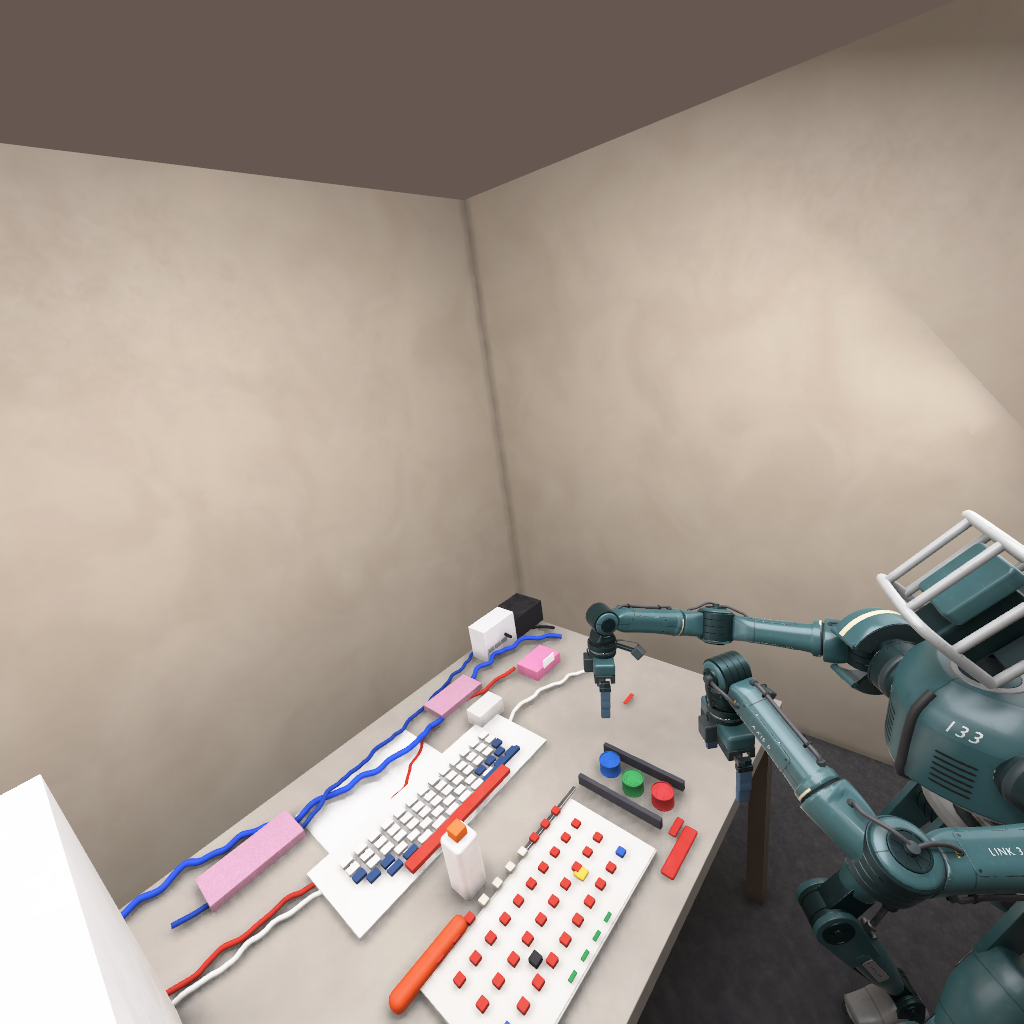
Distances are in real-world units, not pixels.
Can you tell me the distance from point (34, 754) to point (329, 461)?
131.7 centimetres

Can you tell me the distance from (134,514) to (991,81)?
273.8cm

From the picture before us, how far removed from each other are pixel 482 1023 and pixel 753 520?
182.3 centimetres

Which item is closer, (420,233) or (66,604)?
(66,604)

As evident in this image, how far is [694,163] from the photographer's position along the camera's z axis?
1.802m

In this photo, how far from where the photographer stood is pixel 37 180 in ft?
4.573

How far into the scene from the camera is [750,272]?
70.93 inches

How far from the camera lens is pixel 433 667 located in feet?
8.990

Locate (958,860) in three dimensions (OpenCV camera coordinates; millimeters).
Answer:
(550, 429, 622)

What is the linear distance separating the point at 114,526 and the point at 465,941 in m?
1.556

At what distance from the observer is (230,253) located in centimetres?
176.8

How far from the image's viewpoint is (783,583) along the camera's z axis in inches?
82.64

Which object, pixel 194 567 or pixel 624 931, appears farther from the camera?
pixel 194 567

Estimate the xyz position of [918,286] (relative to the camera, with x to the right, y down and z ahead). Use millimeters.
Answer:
(1228, -681, 1527)

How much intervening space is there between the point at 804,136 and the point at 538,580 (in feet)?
7.581

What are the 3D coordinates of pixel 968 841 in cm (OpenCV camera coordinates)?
(57.6, 41.5, 63.7)

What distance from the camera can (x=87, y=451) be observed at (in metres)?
1.545

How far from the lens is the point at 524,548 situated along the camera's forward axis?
3.063 m

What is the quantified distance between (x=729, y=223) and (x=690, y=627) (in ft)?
4.817

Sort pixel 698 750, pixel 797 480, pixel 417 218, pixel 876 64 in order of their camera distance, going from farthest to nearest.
pixel 417 218, pixel 797 480, pixel 876 64, pixel 698 750

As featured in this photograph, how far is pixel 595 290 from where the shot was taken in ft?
7.244

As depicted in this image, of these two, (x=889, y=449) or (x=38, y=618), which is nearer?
(x=38, y=618)

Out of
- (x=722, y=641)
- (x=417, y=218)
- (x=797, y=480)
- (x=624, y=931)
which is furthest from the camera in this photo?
(x=417, y=218)
